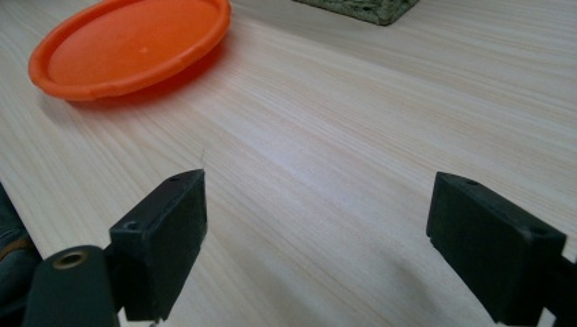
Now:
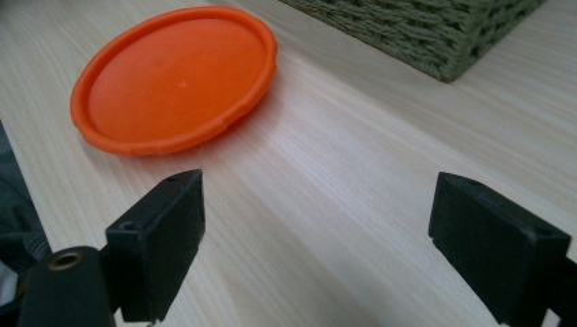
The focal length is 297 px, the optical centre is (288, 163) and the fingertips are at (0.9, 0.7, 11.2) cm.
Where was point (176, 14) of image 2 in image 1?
out of view
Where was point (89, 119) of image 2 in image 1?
[47, 75]
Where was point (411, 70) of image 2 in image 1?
[354, 20]
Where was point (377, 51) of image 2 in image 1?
[323, 10]
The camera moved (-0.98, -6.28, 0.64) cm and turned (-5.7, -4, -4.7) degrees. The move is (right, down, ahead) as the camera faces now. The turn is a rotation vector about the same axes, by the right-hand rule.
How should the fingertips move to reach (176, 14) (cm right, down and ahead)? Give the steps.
Same point in image 1: out of view, so can't triangulate
Depth by eye ≈ 25.0 cm
Right of the camera ≈ -9.5 cm
Down from the camera ≈ -12.7 cm
Offset = (right, down, depth) − fingertips = (-9.5, -12.7, 25.0) − (0.9, 0.7, 11.2) = (-10.4, -13.4, 13.8) cm
Would closing now pinch that exact spot? no
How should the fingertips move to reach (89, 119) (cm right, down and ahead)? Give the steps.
Same point in image 1: (47, 75)
Lens distortion: small
Without the rotation = (47, 75) rotated by (5.7, 4, 4.7) degrees = (80, 29)
Disparity in y = 29 − 119 = -90 px
Pixels from centre = 29 − 163 = -134 px
Depth = (focal length × move down − pixels from centre × move ahead) / disparity = (297 × (-6.28) − (-134) × 0.64) / (-90) = (-1865.16 − (-85.76)) / (-90) = -1779.4 / (-90) = 19.8 cm
Right of the camera = (x − centre x) × depth / focal length = (89 − 288) × 19.8 / 297 = -13.3 cm
Down from the camera = (y − centre y) × depth / focal length = (119 − 163) × 19.8 / 297 = -2.9 cm
Offset = (right, down, depth) − fingertips = (-13.3, -2.9, 19.8) − (0.9, 0.7, 11.2) = (-14.2, -3.6, 8.6) cm
Would closing now pinch that exact spot? no
